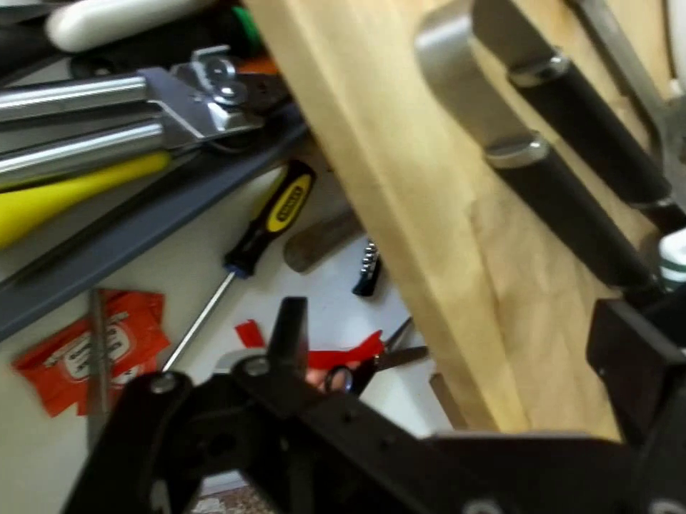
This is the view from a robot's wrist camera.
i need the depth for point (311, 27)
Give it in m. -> about 0.180 metres
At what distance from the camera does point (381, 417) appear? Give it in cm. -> about 9.2 centimetres
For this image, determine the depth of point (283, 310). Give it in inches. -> about 5.7 inches
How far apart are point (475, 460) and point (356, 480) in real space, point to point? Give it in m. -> about 0.022 metres
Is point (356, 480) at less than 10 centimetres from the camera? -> yes
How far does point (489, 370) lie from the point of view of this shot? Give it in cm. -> about 25.0 centimetres
